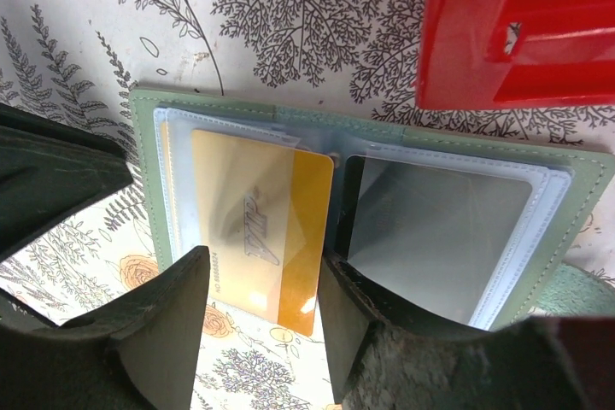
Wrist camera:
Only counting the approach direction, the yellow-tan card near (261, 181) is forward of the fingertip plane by 0.010 m.
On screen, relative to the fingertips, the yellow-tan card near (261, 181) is higher.
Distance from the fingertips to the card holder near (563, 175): 0.103 m.
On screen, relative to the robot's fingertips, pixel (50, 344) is lower.
